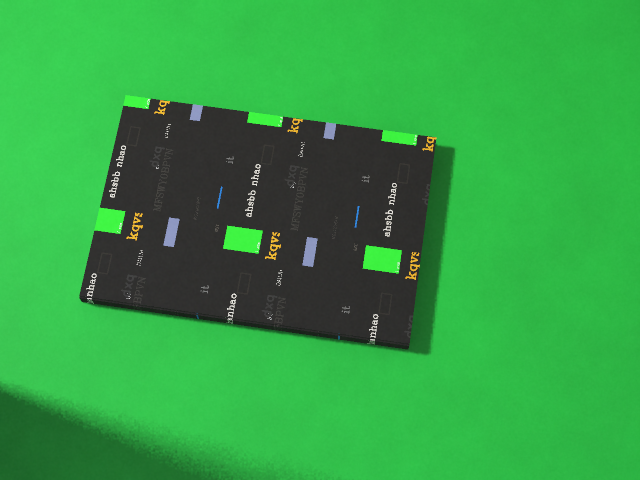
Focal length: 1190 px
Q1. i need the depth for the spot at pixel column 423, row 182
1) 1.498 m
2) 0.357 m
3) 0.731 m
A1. 3

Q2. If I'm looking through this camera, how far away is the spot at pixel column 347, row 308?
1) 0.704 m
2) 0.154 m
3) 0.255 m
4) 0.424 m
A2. 1

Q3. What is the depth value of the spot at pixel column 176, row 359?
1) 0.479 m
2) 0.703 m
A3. 2

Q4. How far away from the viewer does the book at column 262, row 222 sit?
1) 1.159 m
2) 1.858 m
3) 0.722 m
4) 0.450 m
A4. 3

